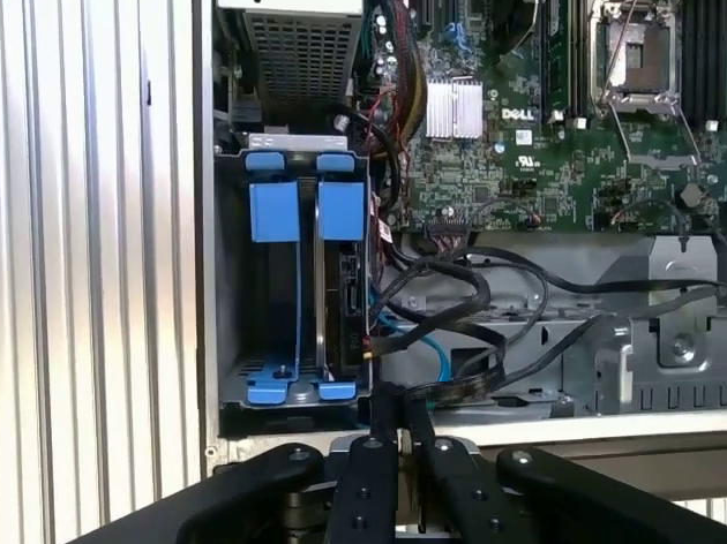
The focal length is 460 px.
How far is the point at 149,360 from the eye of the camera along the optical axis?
343mm

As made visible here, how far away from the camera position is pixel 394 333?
0.823 feet

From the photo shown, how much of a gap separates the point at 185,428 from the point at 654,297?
0.344m

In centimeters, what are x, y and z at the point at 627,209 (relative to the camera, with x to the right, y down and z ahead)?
(21.6, -5.2, 37.4)

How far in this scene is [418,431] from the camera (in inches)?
4.69

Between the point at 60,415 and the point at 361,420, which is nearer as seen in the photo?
the point at 361,420

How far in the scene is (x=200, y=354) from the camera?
0.192 meters

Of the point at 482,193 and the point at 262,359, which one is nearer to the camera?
the point at 262,359

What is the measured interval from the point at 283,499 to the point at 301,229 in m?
0.146

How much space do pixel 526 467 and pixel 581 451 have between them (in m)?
0.145

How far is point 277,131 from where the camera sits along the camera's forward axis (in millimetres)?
256

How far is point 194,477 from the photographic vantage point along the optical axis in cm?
34.3

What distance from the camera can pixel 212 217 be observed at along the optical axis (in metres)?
0.189

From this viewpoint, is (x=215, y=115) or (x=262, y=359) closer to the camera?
(x=215, y=115)

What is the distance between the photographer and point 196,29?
190mm

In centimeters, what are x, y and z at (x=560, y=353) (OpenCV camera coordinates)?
(11.6, 4.8, 26.9)

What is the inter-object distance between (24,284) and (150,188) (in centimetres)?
11.4

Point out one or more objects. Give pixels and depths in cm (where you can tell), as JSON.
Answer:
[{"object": "blue cable", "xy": [436, 346]}, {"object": "disk", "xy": [344, 288], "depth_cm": 21.4}, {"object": "green board", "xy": [511, 167], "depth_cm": 36.4}]
